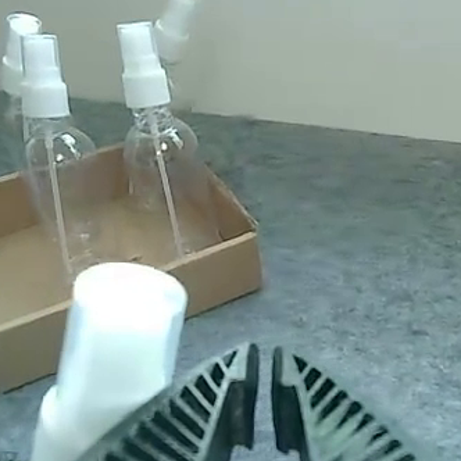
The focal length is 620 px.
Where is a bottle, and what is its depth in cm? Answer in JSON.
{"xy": [163, 160], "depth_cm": 33.8}
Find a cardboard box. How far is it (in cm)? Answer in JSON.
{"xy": [11, 288], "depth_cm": 38.1}
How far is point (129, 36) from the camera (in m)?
0.310
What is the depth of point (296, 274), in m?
0.377
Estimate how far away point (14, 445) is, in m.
0.294
